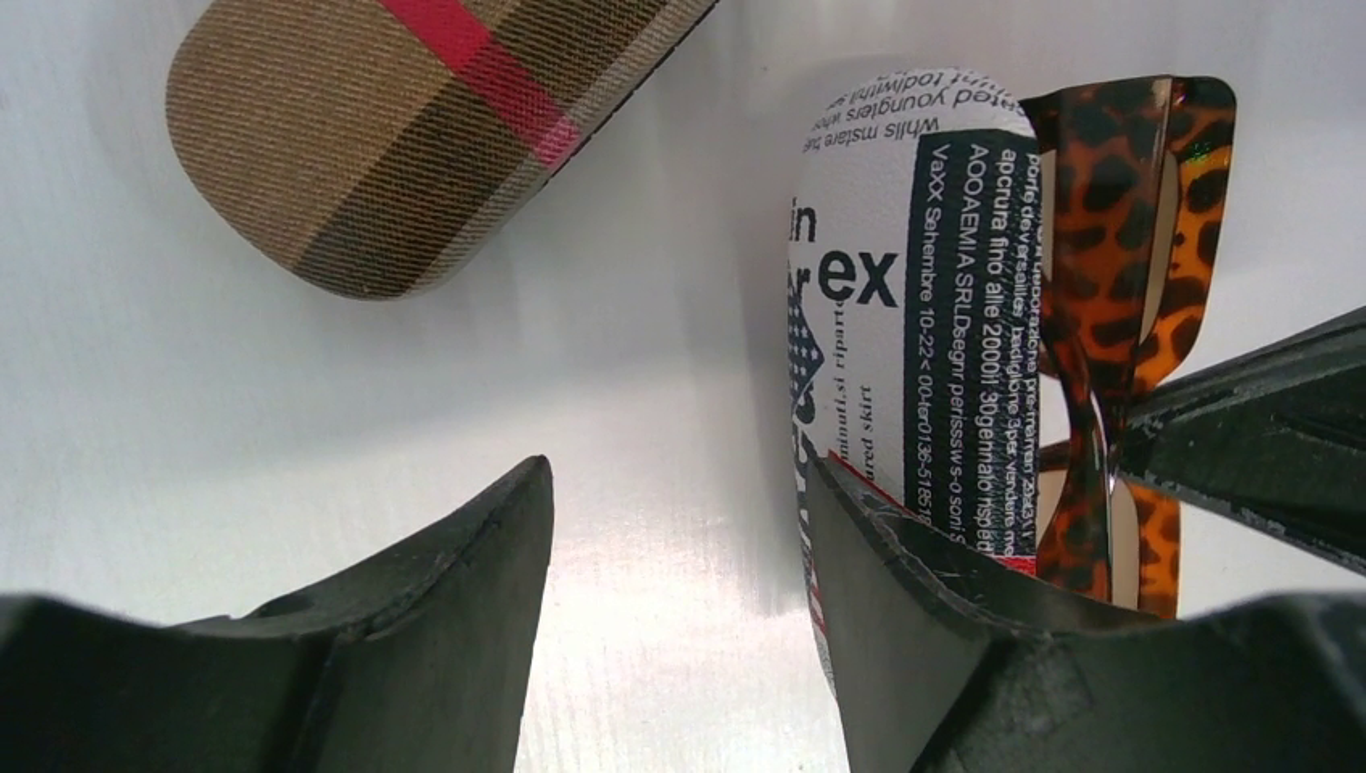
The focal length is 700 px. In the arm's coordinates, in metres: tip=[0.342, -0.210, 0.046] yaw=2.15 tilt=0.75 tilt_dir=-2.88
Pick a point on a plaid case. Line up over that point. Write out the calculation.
Plaid case: at (377, 119)
Spot straight below the gripper: (641, 435)
Error right in the image ~ -0.054 m
Error up in the image ~ 0.069 m
Image right, in the arm's axes = (cos(yaw), sin(yaw)) = (cos(2.15), sin(2.15)) = (-0.547, 0.837)
Image up, in the arm's axes = (-sin(yaw), cos(yaw)) = (-0.837, -0.547)
Move = error right * image right + error up * image up = -0.054 * (-0.547, 0.837) + 0.069 * (-0.837, -0.547) = (-0.028, -0.083) m
New position = tip + move = (0.342, -0.210) + (-0.028, -0.083) = (0.314, -0.293) m
Distance to move = sqrt((-0.028)**2 + (-0.083)**2) = 0.088 m
Lined up before moving (within 0.02 m)? 0.088 >= 0.02, so no
